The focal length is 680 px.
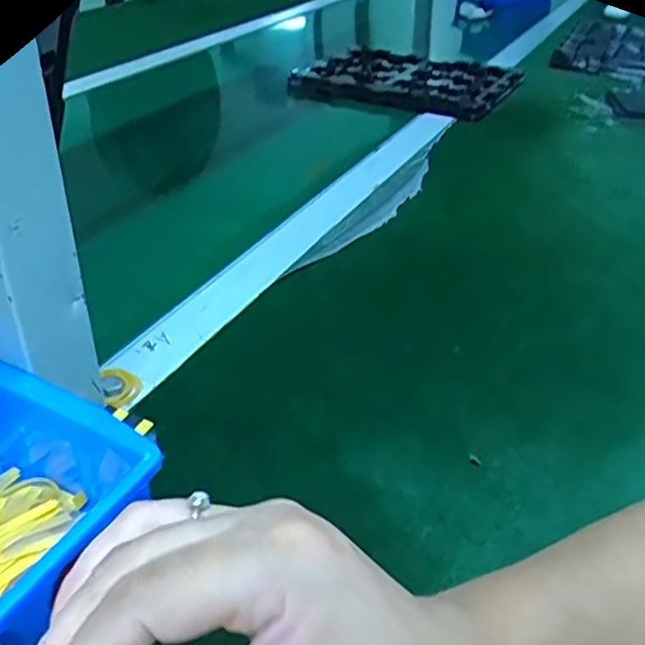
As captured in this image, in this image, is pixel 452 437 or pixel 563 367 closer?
pixel 452 437

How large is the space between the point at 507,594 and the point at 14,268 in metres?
0.23

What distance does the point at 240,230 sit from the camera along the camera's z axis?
1.70m

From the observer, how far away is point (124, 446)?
0.958ft

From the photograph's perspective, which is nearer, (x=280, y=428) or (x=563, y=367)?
(x=280, y=428)

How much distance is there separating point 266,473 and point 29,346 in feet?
0.46

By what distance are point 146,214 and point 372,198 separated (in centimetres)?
114.0

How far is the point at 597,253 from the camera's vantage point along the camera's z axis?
661 millimetres

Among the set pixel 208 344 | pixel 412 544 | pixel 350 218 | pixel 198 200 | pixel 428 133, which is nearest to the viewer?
pixel 412 544

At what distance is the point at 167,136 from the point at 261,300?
46.61 inches

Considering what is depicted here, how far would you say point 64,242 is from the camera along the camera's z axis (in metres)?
0.31

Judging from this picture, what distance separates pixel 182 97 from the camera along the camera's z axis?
5.034 feet

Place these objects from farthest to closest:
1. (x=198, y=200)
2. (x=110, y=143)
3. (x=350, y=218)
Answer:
1. (x=198, y=200)
2. (x=110, y=143)
3. (x=350, y=218)

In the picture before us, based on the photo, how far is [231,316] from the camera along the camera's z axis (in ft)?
1.57

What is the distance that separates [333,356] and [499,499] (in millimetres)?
150

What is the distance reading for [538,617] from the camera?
0.684 feet

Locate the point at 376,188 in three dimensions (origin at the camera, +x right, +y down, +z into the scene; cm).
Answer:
(5.3, -13.3, 67.2)

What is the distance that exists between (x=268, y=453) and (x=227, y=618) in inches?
8.65

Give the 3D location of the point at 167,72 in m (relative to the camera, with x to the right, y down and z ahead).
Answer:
(-0.339, -0.547, 1.484)

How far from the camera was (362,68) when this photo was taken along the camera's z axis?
3.313ft

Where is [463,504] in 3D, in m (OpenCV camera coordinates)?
(0.074, 0.095, 0.354)

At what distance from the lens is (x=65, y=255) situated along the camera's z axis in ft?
1.04

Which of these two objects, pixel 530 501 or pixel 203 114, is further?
pixel 203 114
